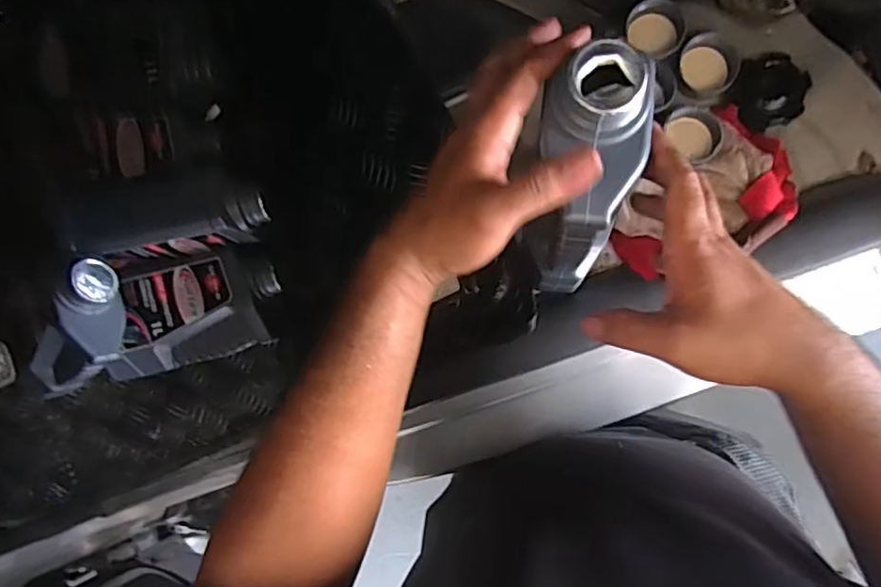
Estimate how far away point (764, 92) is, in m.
0.522
